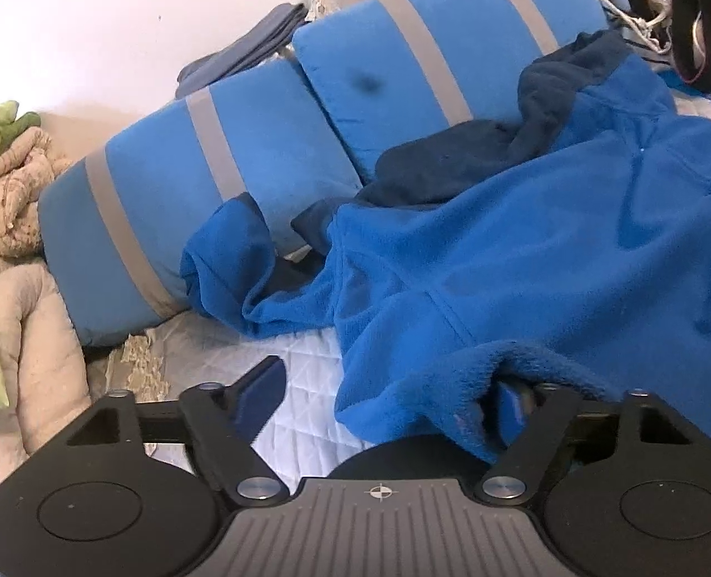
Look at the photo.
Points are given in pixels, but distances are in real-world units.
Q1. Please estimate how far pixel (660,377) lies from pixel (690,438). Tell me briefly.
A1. Somewhere around 16.8 cm.

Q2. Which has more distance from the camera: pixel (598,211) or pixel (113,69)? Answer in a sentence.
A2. Pixel (113,69) is more distant.

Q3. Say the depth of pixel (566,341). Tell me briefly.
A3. Estimated at 22.9 cm.

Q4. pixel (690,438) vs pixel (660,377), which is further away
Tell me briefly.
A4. Farther: pixel (660,377)

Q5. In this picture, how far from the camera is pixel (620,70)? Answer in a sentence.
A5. It's roughly 42.9 cm from the lens.

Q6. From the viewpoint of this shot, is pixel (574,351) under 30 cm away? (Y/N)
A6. Y.

